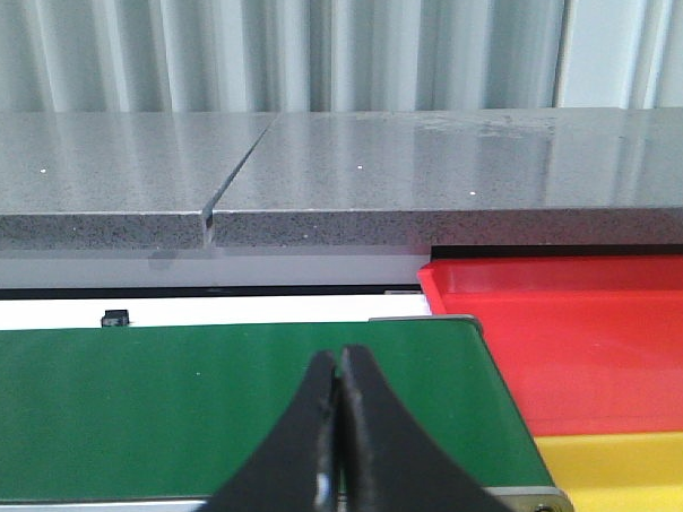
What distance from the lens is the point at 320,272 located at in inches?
22.14

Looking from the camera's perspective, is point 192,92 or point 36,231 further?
point 192,92

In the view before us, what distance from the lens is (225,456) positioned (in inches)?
10.70

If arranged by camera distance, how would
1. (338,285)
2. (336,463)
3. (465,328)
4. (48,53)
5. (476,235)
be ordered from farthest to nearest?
(48,53)
(338,285)
(476,235)
(465,328)
(336,463)

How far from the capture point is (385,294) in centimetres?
56.9

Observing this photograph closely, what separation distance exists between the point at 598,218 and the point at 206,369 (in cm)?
38.1

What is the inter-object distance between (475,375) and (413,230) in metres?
0.222

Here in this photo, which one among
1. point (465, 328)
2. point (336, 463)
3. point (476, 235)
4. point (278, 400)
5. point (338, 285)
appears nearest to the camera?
point (336, 463)

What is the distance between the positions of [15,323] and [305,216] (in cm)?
28.6

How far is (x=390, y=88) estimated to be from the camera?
1047 mm

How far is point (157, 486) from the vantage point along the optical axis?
25.5 centimetres

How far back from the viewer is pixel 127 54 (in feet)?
3.353

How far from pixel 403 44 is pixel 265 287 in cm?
63.3

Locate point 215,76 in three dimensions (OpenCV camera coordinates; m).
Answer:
(-0.241, -0.344, 1.057)

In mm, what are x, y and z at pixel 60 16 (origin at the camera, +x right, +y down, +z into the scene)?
(-507, -432, 998)

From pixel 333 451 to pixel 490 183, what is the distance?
1.792ft

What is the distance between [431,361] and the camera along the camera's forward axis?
1.109 feet

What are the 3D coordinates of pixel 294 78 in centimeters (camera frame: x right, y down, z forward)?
(-8.9, -33.5, 104.0)

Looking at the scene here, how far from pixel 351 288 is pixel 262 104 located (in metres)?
0.636

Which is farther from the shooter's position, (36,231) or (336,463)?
(36,231)

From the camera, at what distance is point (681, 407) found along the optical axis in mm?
402

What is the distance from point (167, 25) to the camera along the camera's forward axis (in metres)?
0.997

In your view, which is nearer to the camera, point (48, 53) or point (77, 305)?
point (77, 305)
